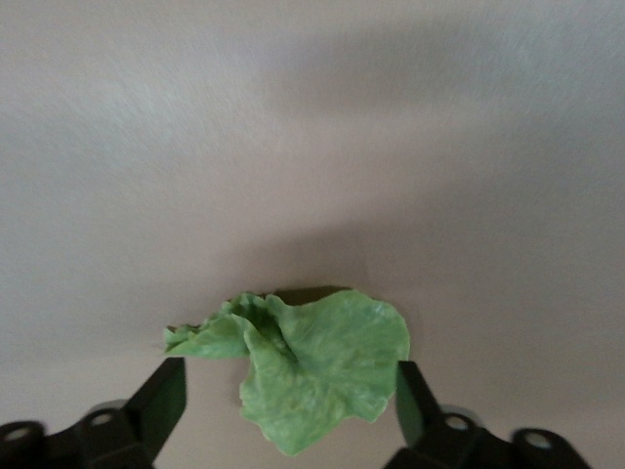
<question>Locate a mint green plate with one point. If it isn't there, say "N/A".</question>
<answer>N/A</answer>
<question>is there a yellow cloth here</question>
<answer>No.</answer>
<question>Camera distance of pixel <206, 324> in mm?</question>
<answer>223 millimeters.</answer>
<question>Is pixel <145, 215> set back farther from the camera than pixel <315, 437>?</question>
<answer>No.</answer>
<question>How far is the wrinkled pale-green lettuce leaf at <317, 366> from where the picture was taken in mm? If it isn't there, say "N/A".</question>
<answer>232 millimeters.</answer>
